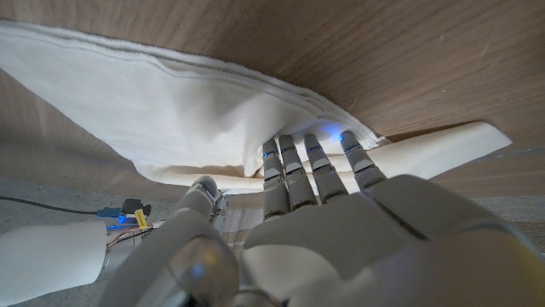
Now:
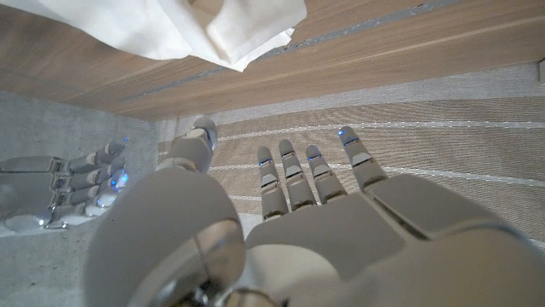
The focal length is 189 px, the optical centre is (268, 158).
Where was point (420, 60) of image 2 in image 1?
out of view
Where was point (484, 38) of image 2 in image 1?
out of view
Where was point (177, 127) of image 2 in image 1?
[241, 219]
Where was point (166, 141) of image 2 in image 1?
[229, 233]
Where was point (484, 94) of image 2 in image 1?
out of view
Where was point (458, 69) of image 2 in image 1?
out of view
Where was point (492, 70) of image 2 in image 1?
out of view
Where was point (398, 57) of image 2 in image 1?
out of view
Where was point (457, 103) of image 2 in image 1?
out of view
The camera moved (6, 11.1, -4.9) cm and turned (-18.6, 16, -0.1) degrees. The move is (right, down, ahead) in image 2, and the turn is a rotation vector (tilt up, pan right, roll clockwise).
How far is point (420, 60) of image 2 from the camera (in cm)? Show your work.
Match in image 1: out of view, so can't triangulate
Depth ≈ 38.6 cm
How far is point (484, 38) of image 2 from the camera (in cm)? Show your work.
Match in image 1: out of view, so can't triangulate
Depth ≈ 32.1 cm
